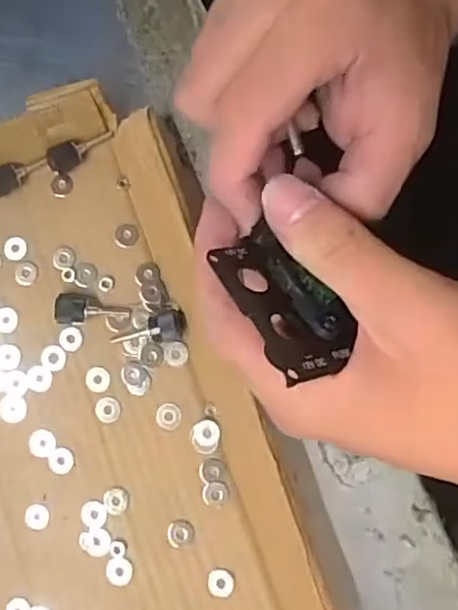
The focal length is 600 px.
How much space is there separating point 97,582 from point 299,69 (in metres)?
0.242

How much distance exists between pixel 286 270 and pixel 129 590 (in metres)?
0.177

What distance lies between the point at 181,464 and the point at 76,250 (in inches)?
4.55

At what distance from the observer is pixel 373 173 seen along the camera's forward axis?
0.696 feet

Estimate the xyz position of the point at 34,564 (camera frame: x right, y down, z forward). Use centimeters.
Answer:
(-9.3, 12.1, 29.0)

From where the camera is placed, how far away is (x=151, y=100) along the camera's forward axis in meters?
0.311

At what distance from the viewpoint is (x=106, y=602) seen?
0.955 feet

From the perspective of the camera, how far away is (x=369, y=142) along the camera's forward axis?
0.212 metres

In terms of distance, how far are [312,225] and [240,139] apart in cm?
3.6

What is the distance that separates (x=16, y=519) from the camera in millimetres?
291

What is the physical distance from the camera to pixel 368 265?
0.190 m

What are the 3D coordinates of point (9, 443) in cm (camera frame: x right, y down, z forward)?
(-10.8, 6.7, 29.2)

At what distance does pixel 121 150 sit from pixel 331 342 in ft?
0.520

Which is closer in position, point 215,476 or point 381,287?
point 381,287

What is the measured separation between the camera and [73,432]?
296mm

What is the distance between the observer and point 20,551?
0.951ft

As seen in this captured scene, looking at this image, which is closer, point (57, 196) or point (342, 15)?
point (342, 15)

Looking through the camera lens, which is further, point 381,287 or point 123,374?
point 123,374

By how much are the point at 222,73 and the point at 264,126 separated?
24 mm

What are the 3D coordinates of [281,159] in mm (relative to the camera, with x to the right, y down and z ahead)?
(18, -53, 219)

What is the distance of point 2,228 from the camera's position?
29.6 centimetres
